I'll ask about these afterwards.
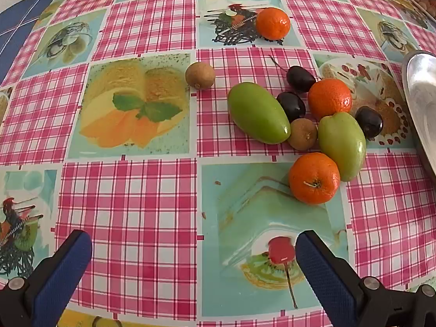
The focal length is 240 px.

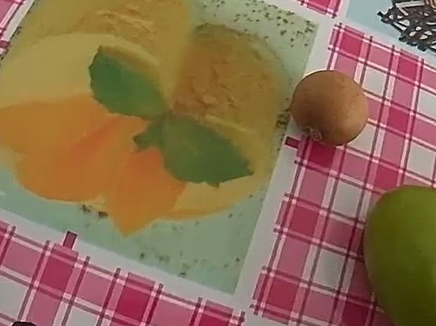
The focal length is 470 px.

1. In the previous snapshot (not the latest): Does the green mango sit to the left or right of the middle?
right
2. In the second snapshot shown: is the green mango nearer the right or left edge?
right
